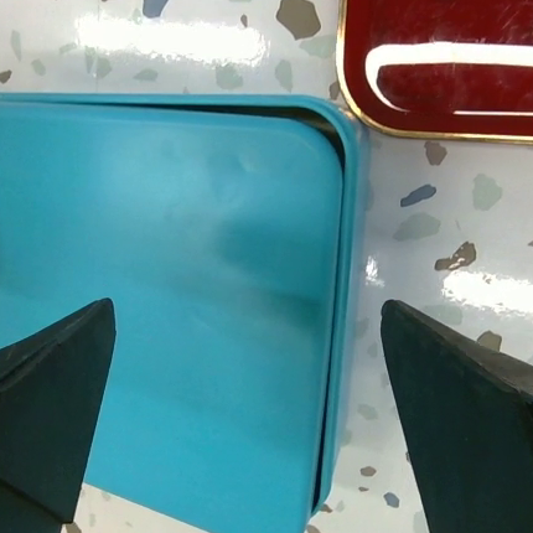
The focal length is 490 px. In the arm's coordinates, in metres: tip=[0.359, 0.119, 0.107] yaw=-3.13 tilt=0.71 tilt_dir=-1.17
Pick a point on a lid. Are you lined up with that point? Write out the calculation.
Lid: at (471, 42)
Going straight down, the gripper lands at: (272, 286)
Offset right in the image ≈ 0.065 m
Offset up in the image ≈ 0.089 m
Image right, in the arm's axes = (cos(yaw), sin(yaw)) = (cos(-3.13), sin(-3.13)) = (-1.000, -0.012)
Image up, in the arm's axes = (-sin(yaw), cos(yaw)) = (0.012, -1.000)
Move = offset right × image right + offset up × image up = 0.065 × (-1.000, -0.012) + 0.089 × (0.012, -1.000) = (-0.064, -0.090) m
Target = tip + move = (0.359, 0.119) + (-0.064, -0.090) = (0.295, 0.029) m
Distance to move = √((-0.064)² + (-0.090)²) = 0.110 m
Lined up (within 0.02 m)? 0.110 ≥ 0.02, so no
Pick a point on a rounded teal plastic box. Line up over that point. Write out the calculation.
Rounded teal plastic box: at (207, 212)
Going straight down, the gripper lands at: (272, 286)
Offset right in the image ≈ -0.024 m
Offset up in the image ≈ 0.025 m
Image right, in the arm's axes = (cos(yaw), sin(yaw)) = (cos(-3.13), sin(-3.13)) = (-1.000, -0.012)
Image up, in the arm's axes = (-sin(yaw), cos(yaw)) = (0.012, -1.000)
Move = offset right × image right + offset up × image up = -0.024 × (-1.000, -0.012) + 0.025 × (0.012, -1.000) = (0.024, -0.025) m
Target = tip + move = (0.359, 0.119) + (0.024, -0.025) = (0.383, 0.094) m
Distance to move = √(0.024² + (-0.025)²) = 0.035 m
Lined up already (within 0.02 m)? 0.035 ≥ 0.02, so no
